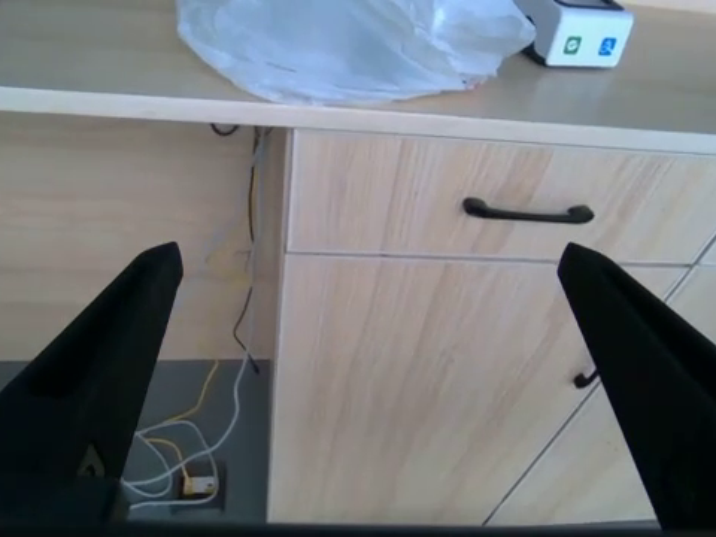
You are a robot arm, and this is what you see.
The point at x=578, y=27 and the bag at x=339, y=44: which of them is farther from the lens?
The point at x=578, y=27.
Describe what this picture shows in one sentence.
Between two black gripper fingers, a light wooden counter holds a plastic bag and a small white and black device, with cabinets with black handles below and loose cables on the grey floor to the left.
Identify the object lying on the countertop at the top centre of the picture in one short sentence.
It is a whitish, translucent plastic bag.
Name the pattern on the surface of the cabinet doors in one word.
Woodgrain
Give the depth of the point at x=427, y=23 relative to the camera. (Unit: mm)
376 millimetres.
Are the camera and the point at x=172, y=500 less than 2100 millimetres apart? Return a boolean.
True
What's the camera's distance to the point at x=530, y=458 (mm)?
880 millimetres.
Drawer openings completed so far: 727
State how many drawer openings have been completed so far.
727 drawer openings
